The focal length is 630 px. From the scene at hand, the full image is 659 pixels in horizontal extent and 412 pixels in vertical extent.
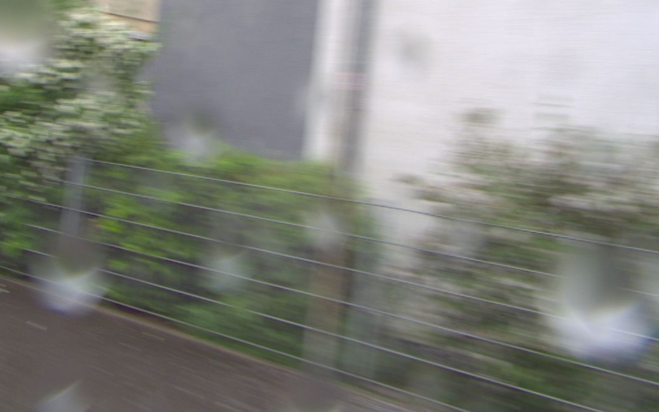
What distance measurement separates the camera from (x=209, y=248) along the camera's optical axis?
4.77 meters

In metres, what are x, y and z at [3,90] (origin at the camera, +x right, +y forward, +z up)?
(-2.94, 5.28, 1.00)

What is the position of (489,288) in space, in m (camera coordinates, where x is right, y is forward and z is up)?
(0.94, 3.92, -0.47)

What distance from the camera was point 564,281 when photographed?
370 centimetres

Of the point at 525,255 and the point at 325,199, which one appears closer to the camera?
the point at 525,255

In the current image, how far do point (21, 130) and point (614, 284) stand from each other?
4390mm

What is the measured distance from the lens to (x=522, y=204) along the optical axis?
393 centimetres

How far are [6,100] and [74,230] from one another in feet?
4.25

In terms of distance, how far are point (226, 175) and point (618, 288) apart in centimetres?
261

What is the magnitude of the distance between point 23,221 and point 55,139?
0.88 metres

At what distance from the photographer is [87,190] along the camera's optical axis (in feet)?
15.8

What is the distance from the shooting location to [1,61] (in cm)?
550

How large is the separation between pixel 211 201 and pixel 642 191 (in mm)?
2711

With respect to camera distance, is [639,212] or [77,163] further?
[77,163]

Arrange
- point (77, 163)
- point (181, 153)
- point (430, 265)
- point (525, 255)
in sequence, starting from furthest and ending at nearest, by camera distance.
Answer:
point (181, 153) → point (77, 163) → point (430, 265) → point (525, 255)

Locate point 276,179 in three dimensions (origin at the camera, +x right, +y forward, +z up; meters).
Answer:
(-0.43, 4.98, 0.21)

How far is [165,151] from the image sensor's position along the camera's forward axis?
225 inches

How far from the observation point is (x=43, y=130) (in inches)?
190

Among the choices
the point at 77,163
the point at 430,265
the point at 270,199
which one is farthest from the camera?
the point at 77,163

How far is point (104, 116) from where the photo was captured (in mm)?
4718

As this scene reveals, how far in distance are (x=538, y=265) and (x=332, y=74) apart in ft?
9.74

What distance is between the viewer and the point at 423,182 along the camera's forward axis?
570cm

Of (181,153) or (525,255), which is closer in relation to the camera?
(525,255)
